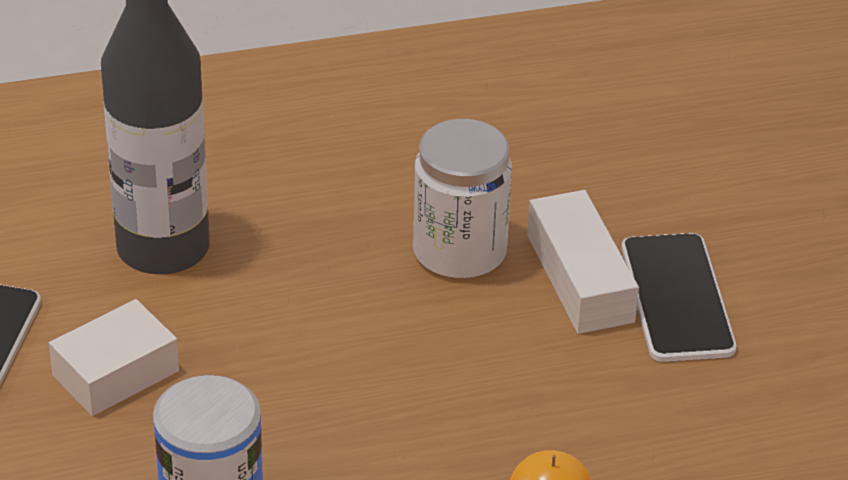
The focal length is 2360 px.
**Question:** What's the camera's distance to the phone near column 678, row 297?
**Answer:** 1.88 metres.

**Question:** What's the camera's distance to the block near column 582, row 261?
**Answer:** 1.86 metres.

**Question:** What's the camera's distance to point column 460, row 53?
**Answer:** 2.13 metres.

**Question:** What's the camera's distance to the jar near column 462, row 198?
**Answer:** 1.84 metres.

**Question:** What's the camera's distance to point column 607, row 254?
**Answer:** 1.87 metres.

